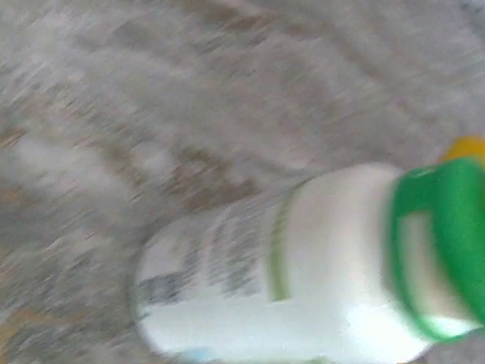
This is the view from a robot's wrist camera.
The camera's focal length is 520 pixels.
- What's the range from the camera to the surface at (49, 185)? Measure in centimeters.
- 15.8 centimeters
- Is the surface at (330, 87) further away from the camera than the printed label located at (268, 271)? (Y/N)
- Y
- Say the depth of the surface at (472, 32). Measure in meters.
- 0.482 meters
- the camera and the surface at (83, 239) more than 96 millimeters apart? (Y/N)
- Y
